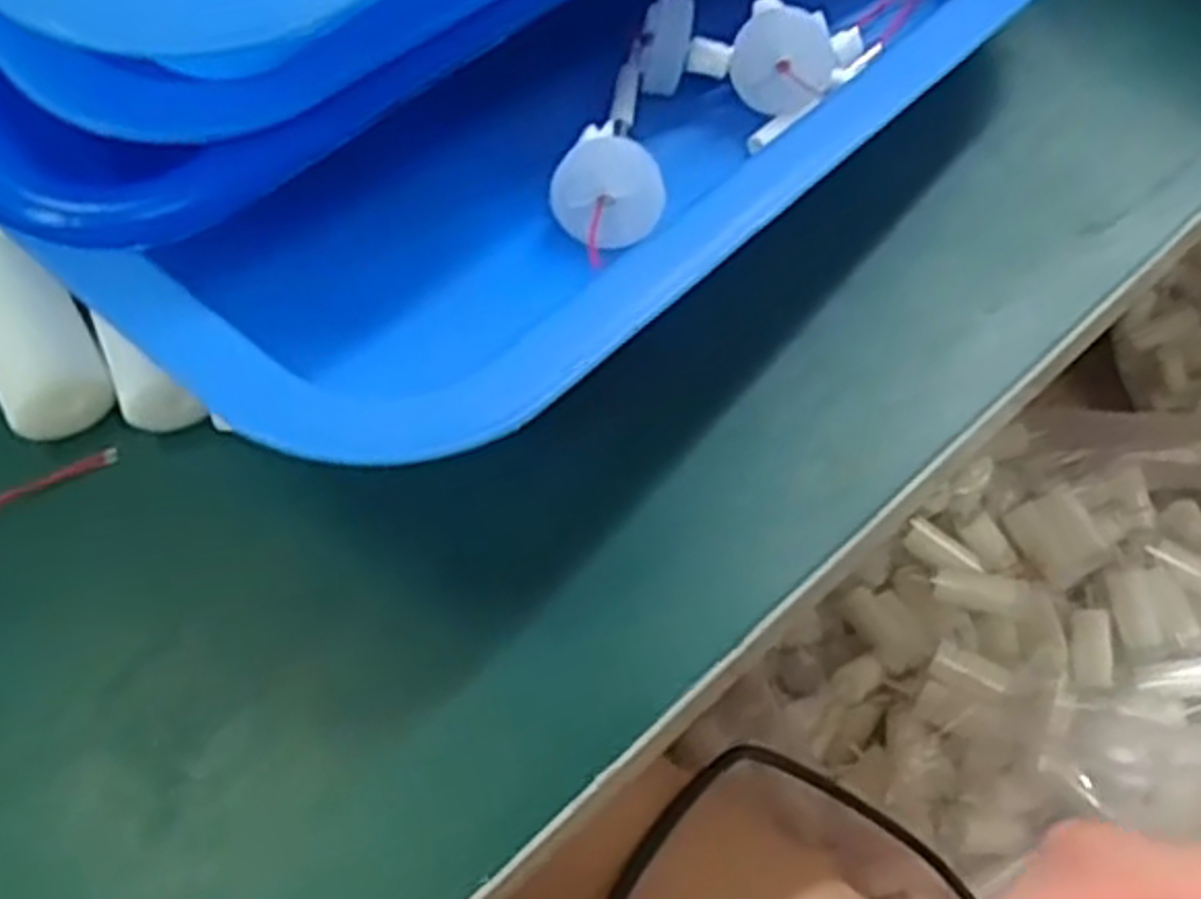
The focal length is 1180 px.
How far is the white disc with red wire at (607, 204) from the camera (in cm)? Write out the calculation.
Opposite edges: (571, 147), (646, 237)
True size ≈ 2.3 cm
Size in the image = √((646 - 571)² + (237 - 147)²) = 117 px
Distance = focal length · true size / size in the image = 1180 · 2.3 / 117 = 23.2 cm
